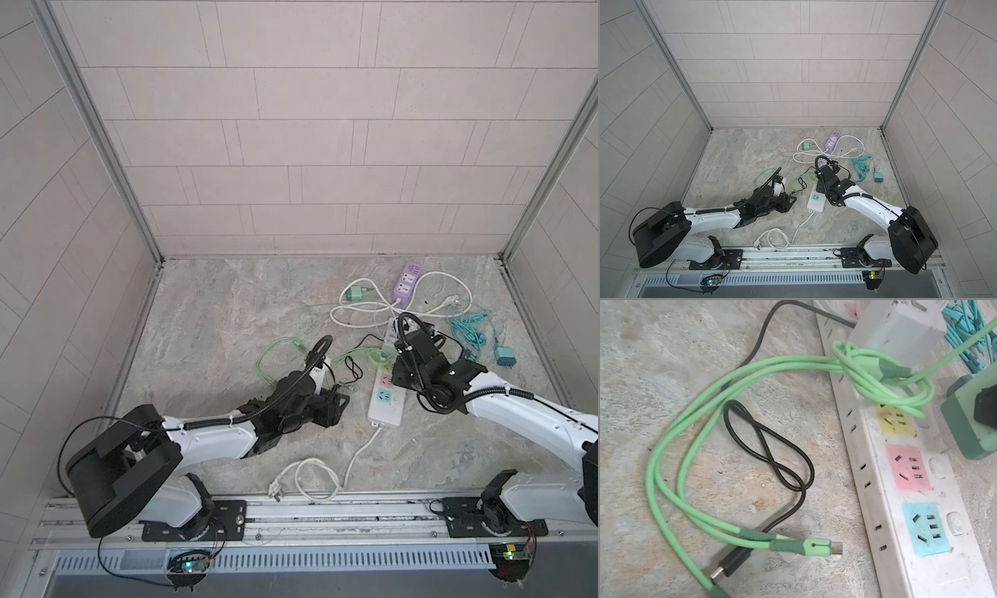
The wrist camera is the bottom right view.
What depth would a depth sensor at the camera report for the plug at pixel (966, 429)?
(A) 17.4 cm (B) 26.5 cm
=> A
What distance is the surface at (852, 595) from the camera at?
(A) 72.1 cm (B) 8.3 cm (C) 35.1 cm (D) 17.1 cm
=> D
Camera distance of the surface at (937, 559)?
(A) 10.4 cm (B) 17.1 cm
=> B
